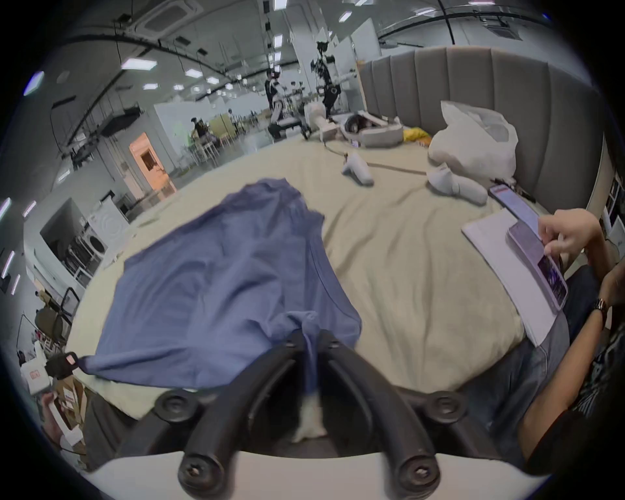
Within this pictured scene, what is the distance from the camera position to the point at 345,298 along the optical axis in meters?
0.204

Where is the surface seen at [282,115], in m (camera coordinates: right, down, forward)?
(-0.653, -2.899, 3.245)

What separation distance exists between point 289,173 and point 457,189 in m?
0.433

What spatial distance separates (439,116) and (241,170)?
0.783 metres

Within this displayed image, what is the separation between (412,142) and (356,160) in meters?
0.307

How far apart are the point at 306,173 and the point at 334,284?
0.362 m

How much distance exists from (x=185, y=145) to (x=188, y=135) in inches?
15.79

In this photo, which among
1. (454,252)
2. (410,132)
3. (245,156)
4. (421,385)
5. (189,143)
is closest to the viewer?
(421,385)

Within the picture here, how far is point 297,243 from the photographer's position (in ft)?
0.924

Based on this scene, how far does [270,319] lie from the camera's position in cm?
17.7

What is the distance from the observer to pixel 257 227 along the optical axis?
332 millimetres

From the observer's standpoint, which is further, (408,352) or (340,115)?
(340,115)

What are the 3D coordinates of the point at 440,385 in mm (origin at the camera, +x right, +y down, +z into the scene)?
(120, 127, 115)

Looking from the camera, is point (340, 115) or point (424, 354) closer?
point (424, 354)

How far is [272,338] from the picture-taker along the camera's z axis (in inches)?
6.31

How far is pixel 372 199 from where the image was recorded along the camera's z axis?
328 millimetres

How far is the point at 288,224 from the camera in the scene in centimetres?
31.9

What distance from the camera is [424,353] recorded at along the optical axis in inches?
5.54

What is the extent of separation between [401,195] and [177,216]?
70.6cm

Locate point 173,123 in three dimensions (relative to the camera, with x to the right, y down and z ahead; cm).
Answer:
(-514.7, -470.2, 446.4)

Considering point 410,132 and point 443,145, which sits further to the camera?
point 410,132

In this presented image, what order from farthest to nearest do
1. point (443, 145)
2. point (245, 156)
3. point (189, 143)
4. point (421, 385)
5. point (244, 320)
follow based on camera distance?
1. point (189, 143)
2. point (245, 156)
3. point (443, 145)
4. point (244, 320)
5. point (421, 385)

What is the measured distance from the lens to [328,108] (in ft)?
6.846
